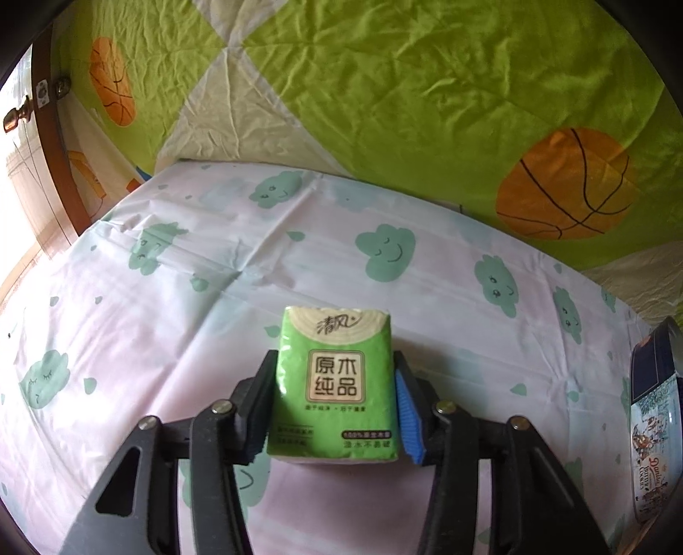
Work out how far the white cloud-print tablecloth at (171, 299) is from the camera's viewpoint. (in mm) Answer: About 143mm
Give me the depth of the green tissue pack at (335, 384). (in mm) Answer: About 96mm
camera-to-point at (370, 172) minus camera-to-point at (284, 74) (mm)? Answer: About 70mm
